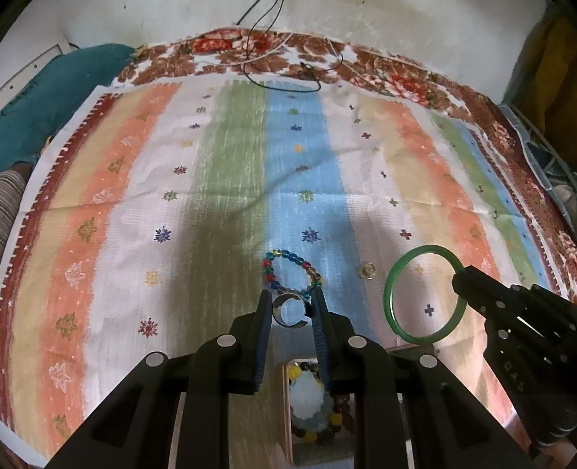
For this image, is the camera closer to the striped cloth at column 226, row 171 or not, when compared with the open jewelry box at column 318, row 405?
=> No.
